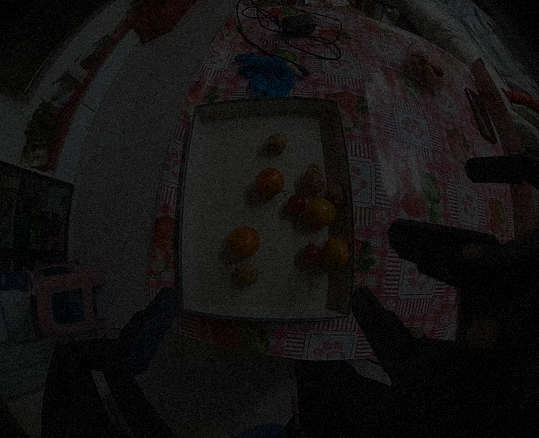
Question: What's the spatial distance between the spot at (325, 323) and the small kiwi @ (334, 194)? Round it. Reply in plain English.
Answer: Looks like 16 cm.

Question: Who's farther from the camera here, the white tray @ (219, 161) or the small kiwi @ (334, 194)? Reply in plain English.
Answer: Looks like the white tray.

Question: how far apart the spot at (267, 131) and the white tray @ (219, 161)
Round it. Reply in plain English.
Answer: My estimate is 8 cm.

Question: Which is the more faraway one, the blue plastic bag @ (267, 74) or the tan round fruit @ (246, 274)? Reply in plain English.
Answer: I think the blue plastic bag.

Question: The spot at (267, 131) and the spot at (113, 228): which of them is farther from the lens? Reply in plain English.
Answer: The spot at (113, 228).

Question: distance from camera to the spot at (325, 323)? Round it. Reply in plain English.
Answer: Depth: 24 cm.

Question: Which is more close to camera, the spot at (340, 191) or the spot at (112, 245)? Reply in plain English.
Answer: That would be the spot at (340, 191).

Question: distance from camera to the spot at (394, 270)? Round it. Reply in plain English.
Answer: Estimated at 24 cm.

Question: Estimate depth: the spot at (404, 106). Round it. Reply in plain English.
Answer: Approximately 26 cm.

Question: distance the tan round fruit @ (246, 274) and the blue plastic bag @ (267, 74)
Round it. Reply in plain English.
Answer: Estimated: 31 cm.

